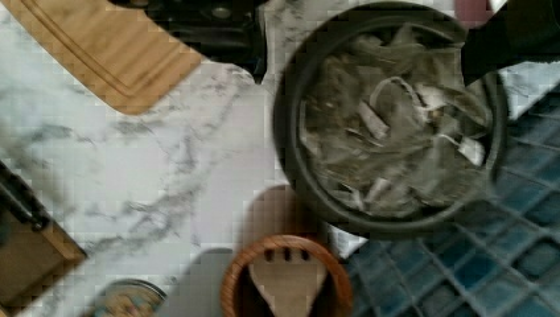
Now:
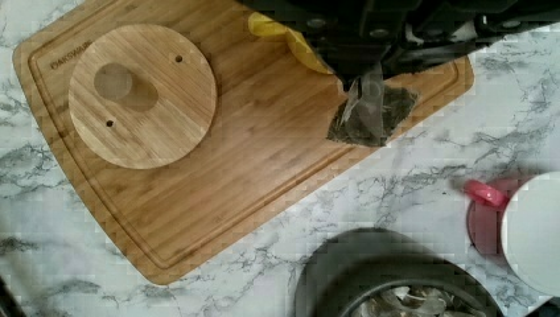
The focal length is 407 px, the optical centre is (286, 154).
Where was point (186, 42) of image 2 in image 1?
out of view
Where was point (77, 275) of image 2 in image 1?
[45, 120]
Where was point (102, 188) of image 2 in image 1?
[47, 15]
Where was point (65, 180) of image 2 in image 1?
[9, 16]
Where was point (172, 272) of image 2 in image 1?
[140, 103]
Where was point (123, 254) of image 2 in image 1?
[86, 87]
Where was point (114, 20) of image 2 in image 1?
out of view
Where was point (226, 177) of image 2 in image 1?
out of view
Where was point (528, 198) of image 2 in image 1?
out of view
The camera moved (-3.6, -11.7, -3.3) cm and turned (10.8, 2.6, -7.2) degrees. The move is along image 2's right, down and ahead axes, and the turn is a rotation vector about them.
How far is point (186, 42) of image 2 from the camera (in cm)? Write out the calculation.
In image 1: out of view, so can't triangulate
Depth ≈ 39.9 cm
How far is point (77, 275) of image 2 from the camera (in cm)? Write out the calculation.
In image 1: (45, 120)
Lens distortion: small
With the camera's turn undone = (45, 120) rotated by (-10.8, -2.6, 7.2) degrees = (22, 165)
Parallax in y = 165 - 275 = -110 px
Pixels from centre = 165 - 154 = 11 px
Depth = (focal length · move down - pixels from centre · move ahead) / parallax = (407 · (-11.7) - 11 · (-3.3)) / (-110) = (-4761.9 - (-36.3)) / (-110) = -4725.6 / (-110) = 43.0 cm
